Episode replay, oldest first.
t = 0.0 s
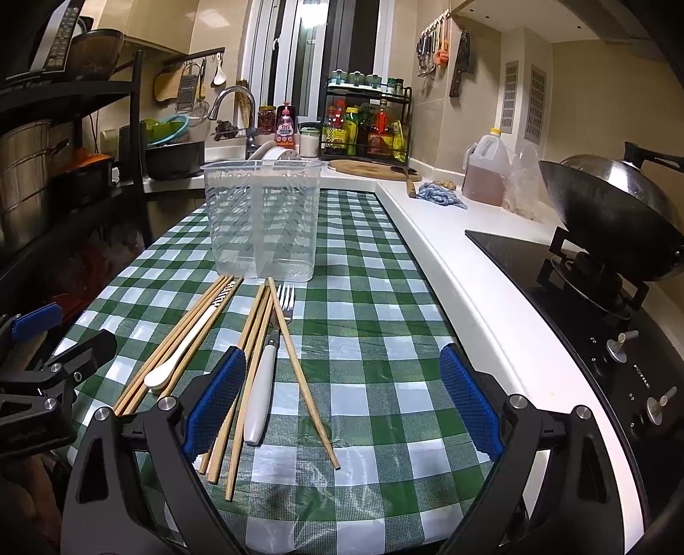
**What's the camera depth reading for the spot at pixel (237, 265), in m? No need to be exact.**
It's about 0.34 metres away.

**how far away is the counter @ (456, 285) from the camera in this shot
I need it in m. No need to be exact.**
It's about 0.27 metres away.

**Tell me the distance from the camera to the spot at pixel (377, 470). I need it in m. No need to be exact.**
The depth is 0.15 metres.

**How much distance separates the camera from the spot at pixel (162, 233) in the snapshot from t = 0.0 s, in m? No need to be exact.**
0.79 metres from the camera.

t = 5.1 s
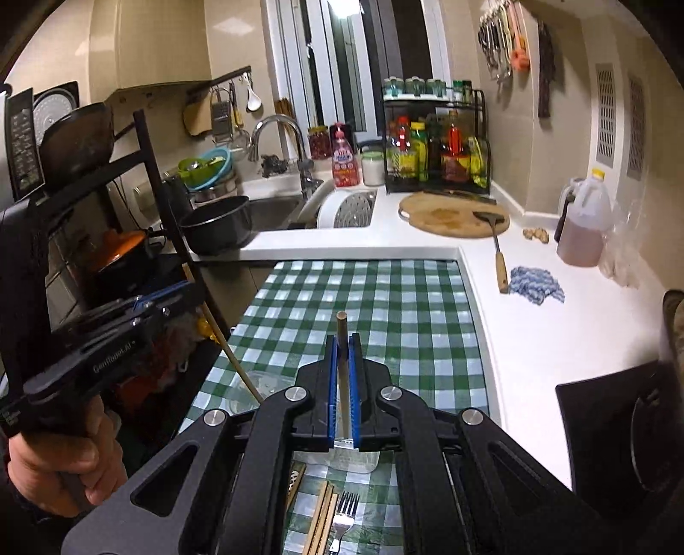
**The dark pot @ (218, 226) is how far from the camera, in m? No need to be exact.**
Its depth is about 0.63 metres.

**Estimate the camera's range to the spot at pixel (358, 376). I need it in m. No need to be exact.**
I'd say 0.09 metres.

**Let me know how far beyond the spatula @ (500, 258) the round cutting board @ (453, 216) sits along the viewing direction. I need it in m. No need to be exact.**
My estimate is 0.19 metres.

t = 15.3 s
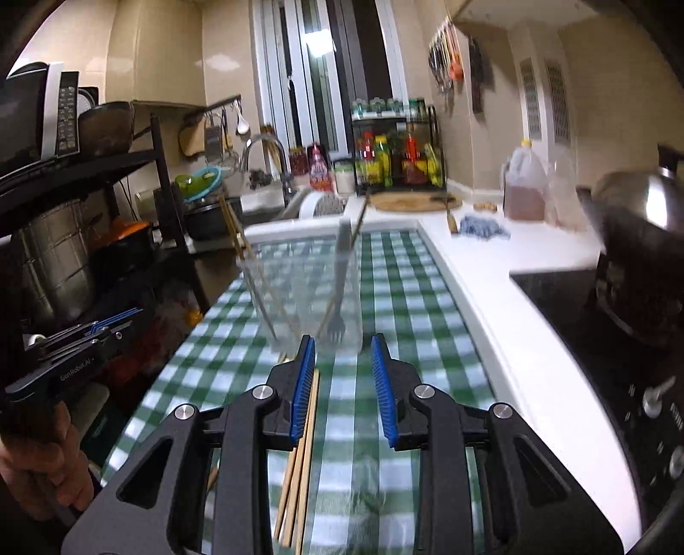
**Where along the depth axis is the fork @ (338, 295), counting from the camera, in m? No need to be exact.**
It's roughly 0.32 metres from the lens.

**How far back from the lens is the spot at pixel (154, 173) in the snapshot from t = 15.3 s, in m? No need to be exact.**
1.00 metres, roughly.

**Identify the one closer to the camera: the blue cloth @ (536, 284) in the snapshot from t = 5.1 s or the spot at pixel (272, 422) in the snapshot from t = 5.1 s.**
I'd say the spot at pixel (272, 422) in the snapshot from t = 5.1 s.

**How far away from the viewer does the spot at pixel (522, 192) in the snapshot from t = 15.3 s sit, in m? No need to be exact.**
Roughly 0.59 metres from the viewpoint.

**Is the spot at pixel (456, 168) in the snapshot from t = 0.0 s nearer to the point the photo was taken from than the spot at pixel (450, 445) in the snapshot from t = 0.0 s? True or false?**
False

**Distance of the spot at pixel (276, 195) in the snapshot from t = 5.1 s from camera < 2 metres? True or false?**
True

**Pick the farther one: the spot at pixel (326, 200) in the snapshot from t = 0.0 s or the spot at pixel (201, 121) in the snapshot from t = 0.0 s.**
The spot at pixel (201, 121) in the snapshot from t = 0.0 s is the more distant one.

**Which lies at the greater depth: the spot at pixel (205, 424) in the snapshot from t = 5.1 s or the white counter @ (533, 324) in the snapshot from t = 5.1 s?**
I think the white counter @ (533, 324) in the snapshot from t = 5.1 s.

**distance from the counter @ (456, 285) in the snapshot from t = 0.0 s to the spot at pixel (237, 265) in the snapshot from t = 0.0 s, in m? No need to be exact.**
~0.27 metres

